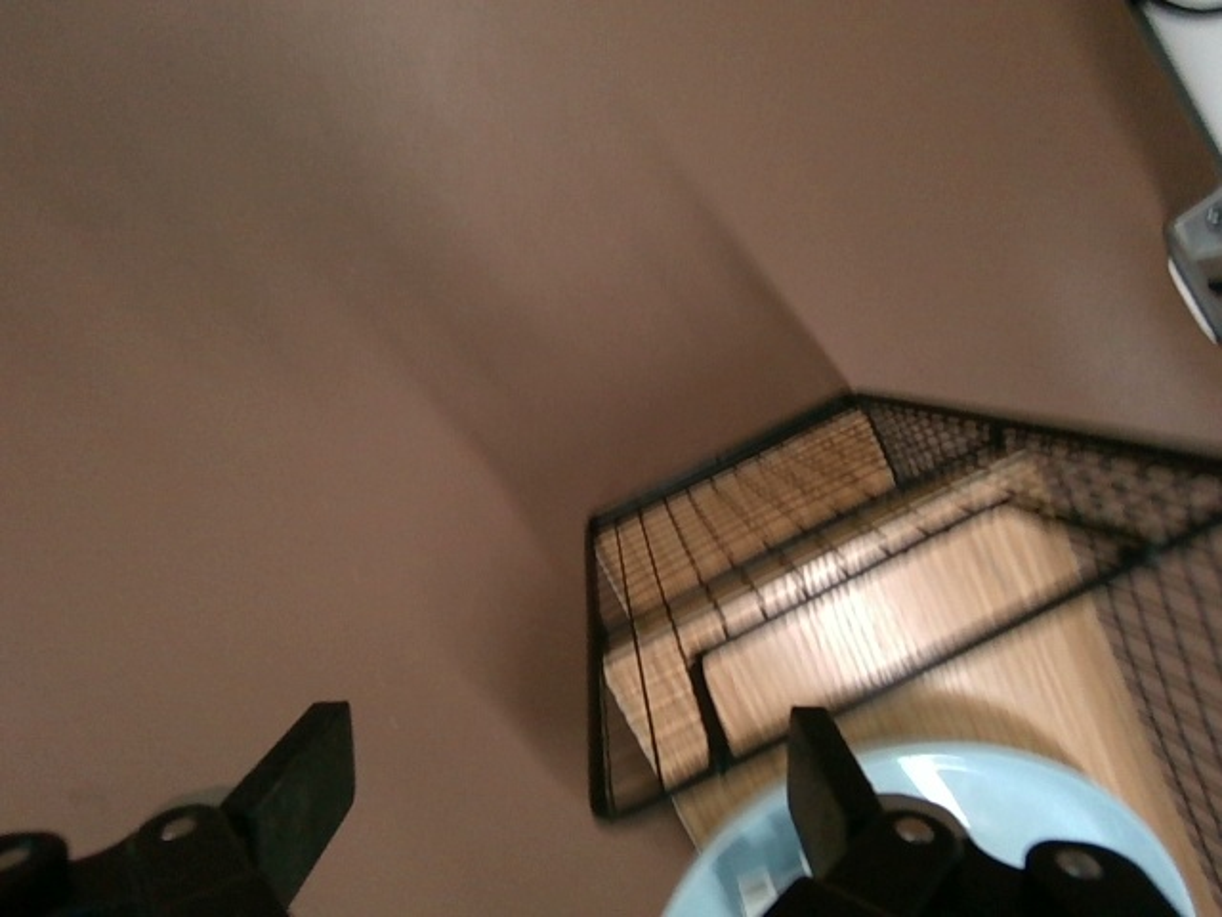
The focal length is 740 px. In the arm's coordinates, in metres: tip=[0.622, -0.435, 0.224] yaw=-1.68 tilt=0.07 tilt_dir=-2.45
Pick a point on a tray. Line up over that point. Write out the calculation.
Tray: at (917, 612)
Going straight down, the gripper lands at: (576, 525)
Gap right in the image ≈ 0.112 m
Gap up in the image ≈ 0.002 m
Image right, in the arm's axes = (cos(yaw), sin(yaw)) = (cos(-1.68), sin(-1.68)) = (-0.109, -0.994)
Image up, in the arm's axes = (-sin(yaw), cos(yaw)) = (0.994, -0.109)
Move = gap right * image right + gap up * image up = 0.112 * (-0.109, -0.994) + 0.002 * (0.994, -0.109) = (-0.010, -0.112) m
Target = tip + move = (0.622, -0.435) + (-0.010, -0.112) = (0.612, -0.547) m
Length of the move = sqrt((-0.010)^2 + (-0.112)^2) = 0.112 m
Lined up to begin with (within 0.02 m)? 0.112 >= 0.02, so no
